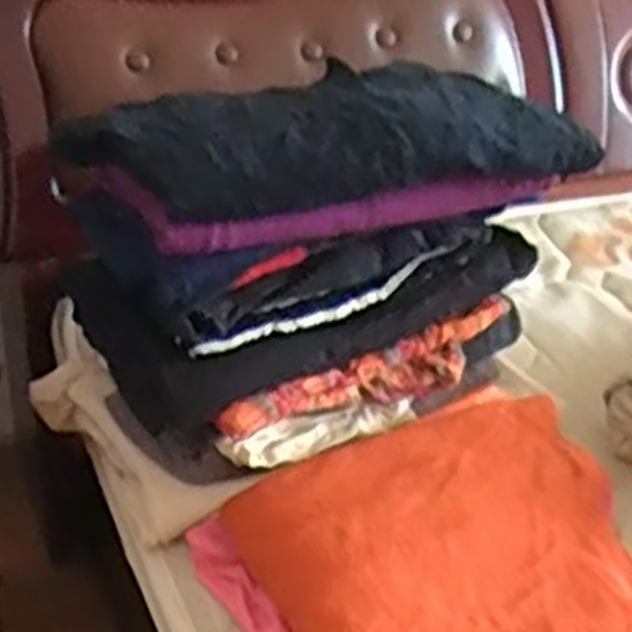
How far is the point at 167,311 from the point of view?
77.0 centimetres

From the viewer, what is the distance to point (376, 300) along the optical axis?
0.864m

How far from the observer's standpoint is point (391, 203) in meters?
0.804

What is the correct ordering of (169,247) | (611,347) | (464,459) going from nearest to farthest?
(169,247) < (464,459) < (611,347)

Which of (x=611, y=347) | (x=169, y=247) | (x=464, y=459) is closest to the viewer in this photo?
(x=169, y=247)

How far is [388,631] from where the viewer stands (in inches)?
27.67

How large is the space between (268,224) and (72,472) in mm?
842

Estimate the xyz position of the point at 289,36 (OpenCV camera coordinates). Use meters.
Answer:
(-0.033, -0.330, 1.270)

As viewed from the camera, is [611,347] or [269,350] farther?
[611,347]

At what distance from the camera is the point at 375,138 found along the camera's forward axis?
0.758 meters

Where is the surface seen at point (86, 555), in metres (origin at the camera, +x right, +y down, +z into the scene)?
(-0.322, 0.335, 1.452)

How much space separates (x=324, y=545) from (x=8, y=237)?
2.071 feet

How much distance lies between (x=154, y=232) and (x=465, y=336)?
290mm

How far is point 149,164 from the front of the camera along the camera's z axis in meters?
0.803

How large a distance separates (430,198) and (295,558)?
0.953ft

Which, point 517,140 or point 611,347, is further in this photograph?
point 611,347

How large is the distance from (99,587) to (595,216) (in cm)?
85.9

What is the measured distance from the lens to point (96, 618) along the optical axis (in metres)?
1.438

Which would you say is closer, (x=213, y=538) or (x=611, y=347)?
(x=213, y=538)

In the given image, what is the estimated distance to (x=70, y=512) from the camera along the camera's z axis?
1471mm

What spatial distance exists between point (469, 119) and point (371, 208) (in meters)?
0.097

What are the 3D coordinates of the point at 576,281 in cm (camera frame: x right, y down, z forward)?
(31.8, -4.2, 132.8)

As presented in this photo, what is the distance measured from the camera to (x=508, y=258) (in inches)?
35.70
